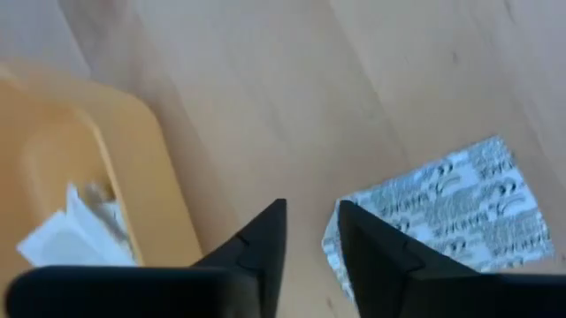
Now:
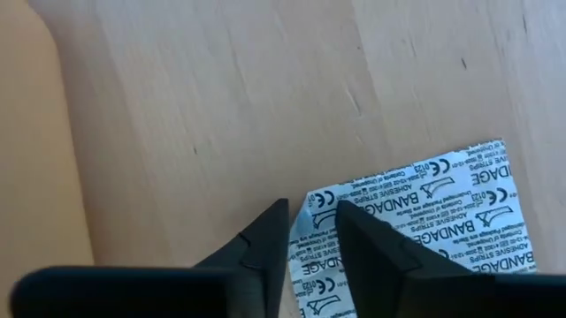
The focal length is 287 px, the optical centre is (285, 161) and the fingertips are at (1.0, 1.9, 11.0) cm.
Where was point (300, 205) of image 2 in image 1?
[332, 209]
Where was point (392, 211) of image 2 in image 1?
[407, 210]
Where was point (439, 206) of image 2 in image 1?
[449, 201]
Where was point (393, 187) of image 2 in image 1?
[405, 189]
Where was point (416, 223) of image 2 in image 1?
[432, 219]
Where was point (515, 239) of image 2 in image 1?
[529, 223]
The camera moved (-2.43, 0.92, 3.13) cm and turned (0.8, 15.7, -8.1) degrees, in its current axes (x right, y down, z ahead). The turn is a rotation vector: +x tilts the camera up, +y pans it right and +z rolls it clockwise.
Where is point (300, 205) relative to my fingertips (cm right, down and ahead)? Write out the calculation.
In image 1: (332, 209)
Lens distortion: small
Without the rotation = (332, 209) rotated by (-0.8, -15.7, 8.1) degrees = (246, 214)
Shift in x = 246 − 300 = -54 px
Pixels from centre = 246 − 285 = -39 px
Depth = (focal length × move right − pixels from centre × move ahead) / shift = (287 × (-2.43) − (-39) × 3.13) / (-54) = (-697.41 − (-122.07)) / (-54) = -575.34 / (-54) = 10.7 cm
Right of the camera = (x − centre x) × depth / focal length = (300 − 285) × 10.7 / 287 = 0.6 cm
Down from the camera = (y − centre y) × depth / focal length = (205 − 161) × 10.7 / 287 = 1.6 cm
From the fingertips = (right, down, depth) − fingertips = (0.6, 1.6, 10.7) − (1.0, 1.9, 11.0) = (-0.4, -0.3, -0.3) cm
Would closing now pinch that exact spot? yes
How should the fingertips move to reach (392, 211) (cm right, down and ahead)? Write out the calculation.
In image 1: (407, 210)
Lens distortion: small
Without the rotation = (407, 210) rotated by (-0.8, -15.7, 8.1) degrees = (315, 221)
Shift in x = 315 − 392 = -77 px
Pixels from centre = 315 − 285 = 30 px
Depth = (focal length × move right − pixels from centre × move ahead) / shift = (287 × (-2.43) − 30 × 3.13) / (-77) = (-697.41 − 93.9) / (-77) = -791.31 / (-77) = 10.3 cm
Right of the camera = (x − centre x) × depth / focal length = (392 − 285) × 10.3 / 287 = 3.8 cm
Down from the camera = (y − centre y) × depth / focal length = (211 − 161) × 10.3 / 287 = 1.8 cm
From the fingertips = (right, down, depth) − fingertips = (3.8, 1.8, 10.3) − (1.0, 1.9, 11.0) = (2.8, -0.1, -0.7) cm
Would closing now pinch that exact spot? maybe
